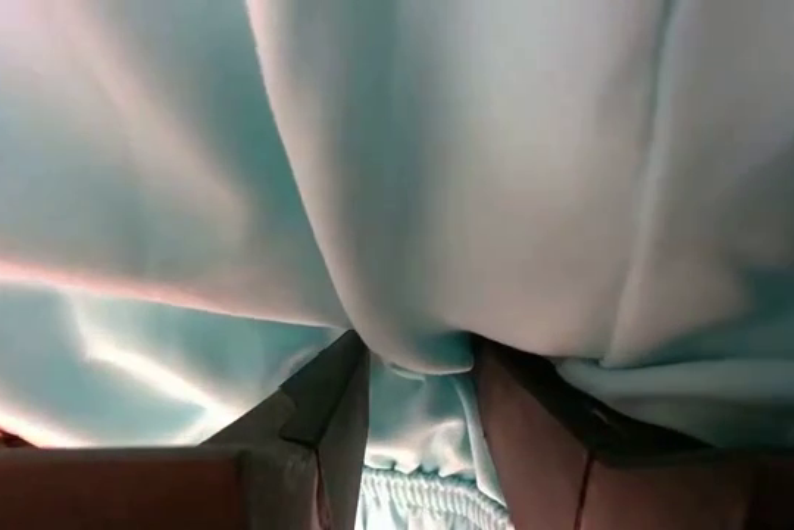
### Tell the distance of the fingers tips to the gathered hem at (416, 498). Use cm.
3.6

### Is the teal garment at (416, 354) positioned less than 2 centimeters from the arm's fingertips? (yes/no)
yes

